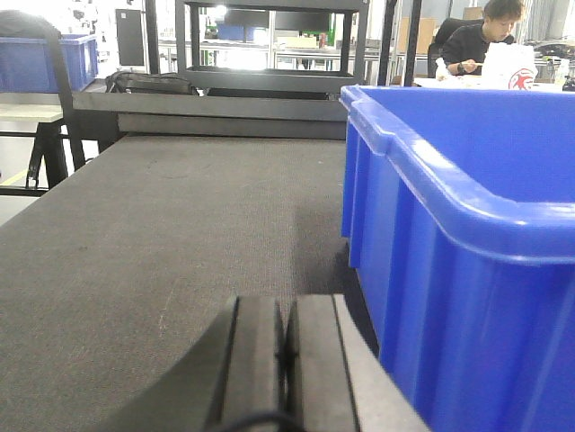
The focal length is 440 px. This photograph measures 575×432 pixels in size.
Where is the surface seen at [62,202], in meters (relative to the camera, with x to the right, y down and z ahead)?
(-0.292, 0.008, 0.612)

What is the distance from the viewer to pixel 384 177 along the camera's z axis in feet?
1.00

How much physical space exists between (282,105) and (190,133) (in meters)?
0.21

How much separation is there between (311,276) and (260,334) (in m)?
0.36

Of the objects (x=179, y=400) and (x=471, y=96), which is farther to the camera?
(x=471, y=96)

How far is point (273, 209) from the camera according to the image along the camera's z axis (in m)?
0.60

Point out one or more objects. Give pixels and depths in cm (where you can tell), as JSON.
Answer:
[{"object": "blue bin", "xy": [467, 271], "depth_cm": 18.4}, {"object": "black bag", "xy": [148, 83], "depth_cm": 122.9}, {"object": "metal shelf rack", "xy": [270, 76]}]

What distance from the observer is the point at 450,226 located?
0.17 metres

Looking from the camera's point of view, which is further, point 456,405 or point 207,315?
point 207,315

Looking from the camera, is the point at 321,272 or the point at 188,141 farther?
the point at 188,141

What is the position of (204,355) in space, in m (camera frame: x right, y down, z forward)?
(-0.013, 0.029, 0.082)

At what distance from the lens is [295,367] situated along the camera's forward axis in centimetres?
7.9

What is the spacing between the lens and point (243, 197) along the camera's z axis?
2.110 ft

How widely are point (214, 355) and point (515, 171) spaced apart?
18.97 inches

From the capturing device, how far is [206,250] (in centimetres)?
48.9

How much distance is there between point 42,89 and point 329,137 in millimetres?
878

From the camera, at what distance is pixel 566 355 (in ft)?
0.58

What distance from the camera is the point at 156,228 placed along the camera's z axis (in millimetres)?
540
